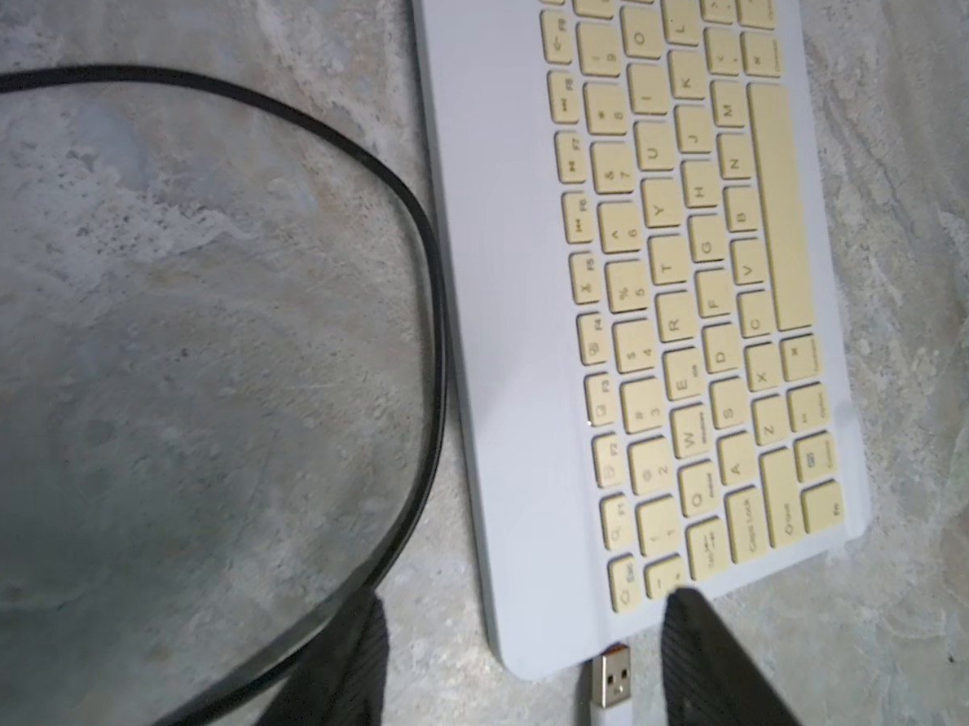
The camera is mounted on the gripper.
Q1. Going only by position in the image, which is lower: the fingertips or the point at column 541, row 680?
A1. The point at column 541, row 680.

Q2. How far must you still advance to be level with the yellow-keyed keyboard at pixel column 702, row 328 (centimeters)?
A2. 9.5 centimeters.

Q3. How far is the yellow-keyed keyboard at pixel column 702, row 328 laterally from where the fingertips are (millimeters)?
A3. 60 millimeters right.

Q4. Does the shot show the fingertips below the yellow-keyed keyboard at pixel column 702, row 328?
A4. Yes.

